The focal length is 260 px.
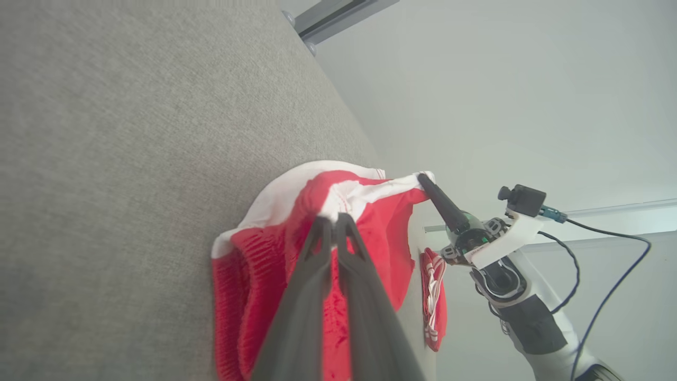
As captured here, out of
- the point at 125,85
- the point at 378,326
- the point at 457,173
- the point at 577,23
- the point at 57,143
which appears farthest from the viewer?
the point at 457,173

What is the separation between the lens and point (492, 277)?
0.349 meters

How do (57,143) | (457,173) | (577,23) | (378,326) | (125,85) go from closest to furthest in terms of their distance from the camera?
(378,326)
(57,143)
(125,85)
(577,23)
(457,173)

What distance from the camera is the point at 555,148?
2.259 feet

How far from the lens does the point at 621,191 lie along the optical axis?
2.585ft

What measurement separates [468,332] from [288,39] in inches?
43.95

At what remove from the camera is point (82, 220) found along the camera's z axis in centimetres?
10.4

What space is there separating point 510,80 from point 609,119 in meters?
0.285

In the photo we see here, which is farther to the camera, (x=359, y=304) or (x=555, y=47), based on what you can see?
(x=555, y=47)

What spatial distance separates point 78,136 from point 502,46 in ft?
2.061

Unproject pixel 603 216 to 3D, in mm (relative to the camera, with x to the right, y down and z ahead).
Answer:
(946, 111, 876)

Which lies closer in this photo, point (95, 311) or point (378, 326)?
point (378, 326)

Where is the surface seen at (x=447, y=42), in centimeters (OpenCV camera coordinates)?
(21.8, -27.8, 50.0)

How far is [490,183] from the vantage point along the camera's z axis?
860mm

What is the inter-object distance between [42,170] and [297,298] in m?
0.113

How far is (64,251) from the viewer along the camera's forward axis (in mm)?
98

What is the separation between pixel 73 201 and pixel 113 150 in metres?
0.028

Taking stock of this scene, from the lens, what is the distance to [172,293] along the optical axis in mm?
130

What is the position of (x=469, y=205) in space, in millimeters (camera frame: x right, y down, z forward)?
(507, 77, 983)

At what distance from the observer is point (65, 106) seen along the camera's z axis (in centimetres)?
10.5

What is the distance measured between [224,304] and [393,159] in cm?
74.6

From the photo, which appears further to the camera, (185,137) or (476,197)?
(476,197)

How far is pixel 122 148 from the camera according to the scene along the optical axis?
0.121m
